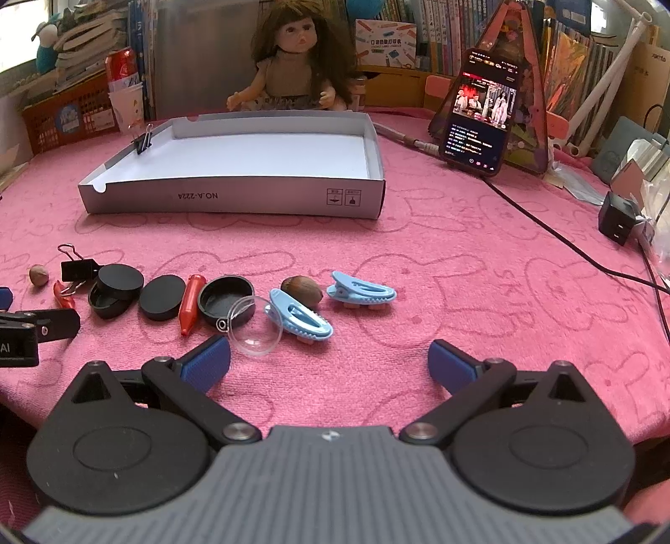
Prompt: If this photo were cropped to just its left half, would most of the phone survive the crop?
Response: No.

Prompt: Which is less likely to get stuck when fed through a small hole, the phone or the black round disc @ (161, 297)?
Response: The black round disc.

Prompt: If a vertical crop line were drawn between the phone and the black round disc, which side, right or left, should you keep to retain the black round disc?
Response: Left.

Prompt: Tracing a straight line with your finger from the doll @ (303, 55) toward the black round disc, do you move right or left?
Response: Left.

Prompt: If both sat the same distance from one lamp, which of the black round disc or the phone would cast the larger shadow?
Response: The phone.

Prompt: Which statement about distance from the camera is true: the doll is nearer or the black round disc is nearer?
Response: The black round disc is nearer.

